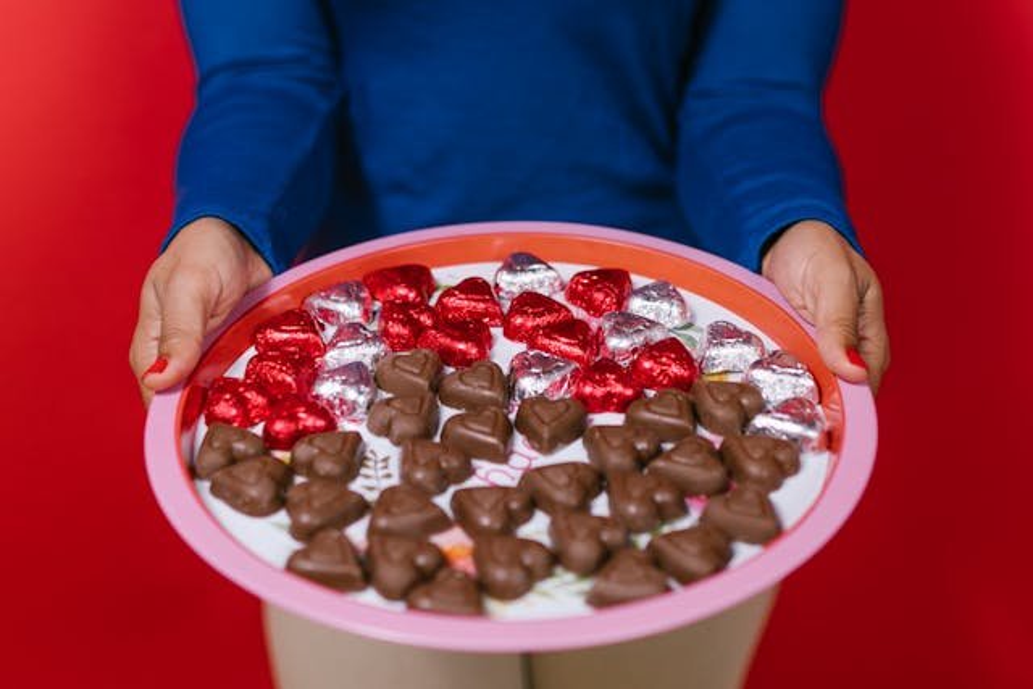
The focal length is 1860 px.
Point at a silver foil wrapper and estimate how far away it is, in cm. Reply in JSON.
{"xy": [782, 378], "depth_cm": 82.4}
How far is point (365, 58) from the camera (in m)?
0.977
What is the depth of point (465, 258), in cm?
93.8
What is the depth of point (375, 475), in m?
0.785
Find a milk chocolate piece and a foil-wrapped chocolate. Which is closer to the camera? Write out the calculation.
Milk chocolate piece: pixel (627, 580), depth ~ 71.0 cm
Foil-wrapped chocolate: pixel (660, 304), depth ~ 88.1 cm
Depths: 71.0 < 88.1
Closer: milk chocolate piece
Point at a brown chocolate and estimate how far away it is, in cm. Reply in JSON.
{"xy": [691, 467], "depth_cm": 76.6}
